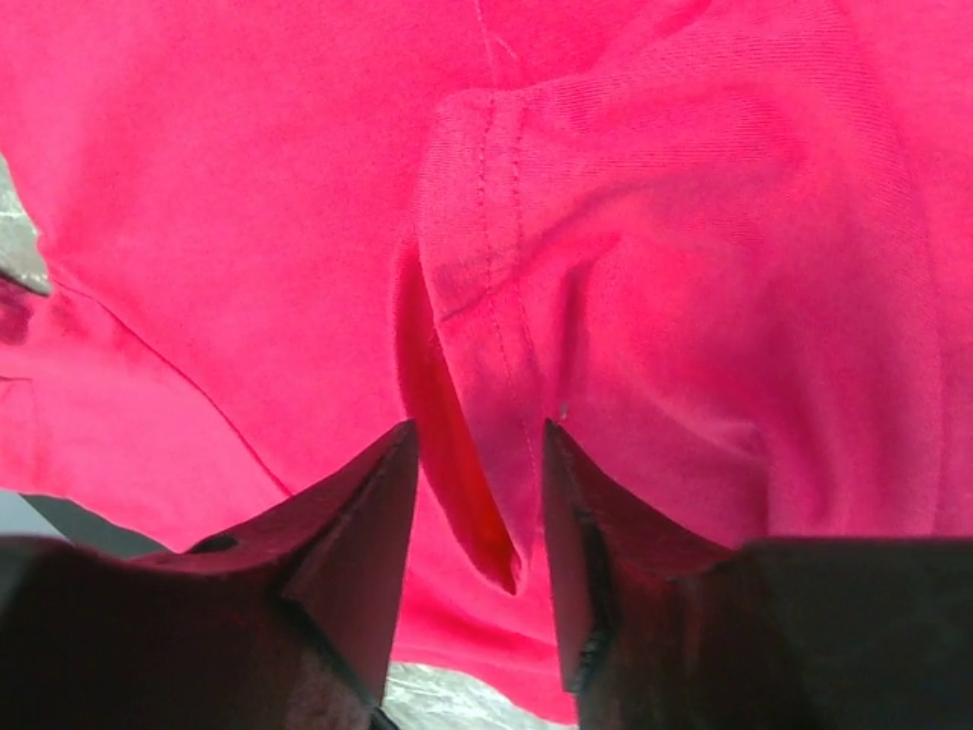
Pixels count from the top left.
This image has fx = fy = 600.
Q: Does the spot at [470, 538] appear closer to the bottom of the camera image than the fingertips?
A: Yes.
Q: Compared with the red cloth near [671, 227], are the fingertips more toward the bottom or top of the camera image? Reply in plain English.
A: The fingertips are nearer the bottom of the camera image than the red cloth near [671, 227].
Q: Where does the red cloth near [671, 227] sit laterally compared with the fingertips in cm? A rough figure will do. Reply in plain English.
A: Centering the tool tip on the red cloth calls for a sideways translation of 4 centimetres right.
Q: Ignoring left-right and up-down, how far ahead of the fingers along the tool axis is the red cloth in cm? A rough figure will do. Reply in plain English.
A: The gripper's remaining advance to be level with the red cloth is 2 centimetres.
